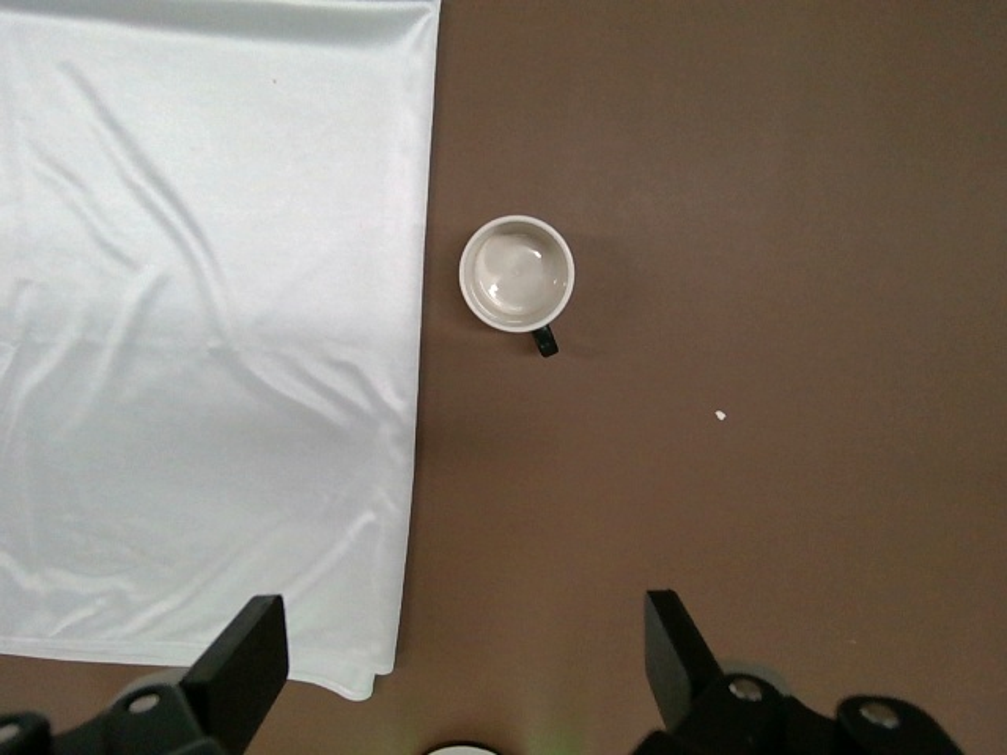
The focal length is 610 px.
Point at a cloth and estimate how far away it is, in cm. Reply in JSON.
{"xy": [214, 161], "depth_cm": 57.1}
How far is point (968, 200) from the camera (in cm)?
55.3
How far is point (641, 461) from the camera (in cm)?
61.5
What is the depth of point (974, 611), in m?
0.635
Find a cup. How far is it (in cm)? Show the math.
Location: (515, 271)
Endpoints: (503, 329), (530, 217)
Size in the image = sqrt((530 - 503)^2 + (329 - 217)^2) = 115 px
True size ≈ 10.3 cm
Distance from the camera = focal length * true size / size in the image = 610 * 10.3 / 115 = 54.6 cm
